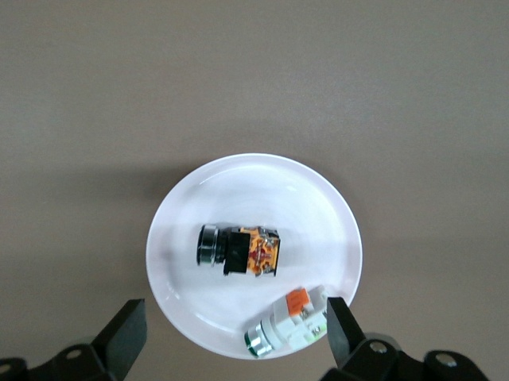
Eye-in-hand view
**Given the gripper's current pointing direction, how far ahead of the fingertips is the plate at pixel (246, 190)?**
4.4 inches

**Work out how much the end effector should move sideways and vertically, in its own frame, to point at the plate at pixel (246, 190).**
0.2 inches right / 1.9 inches up

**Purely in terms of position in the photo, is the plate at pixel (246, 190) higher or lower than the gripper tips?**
higher

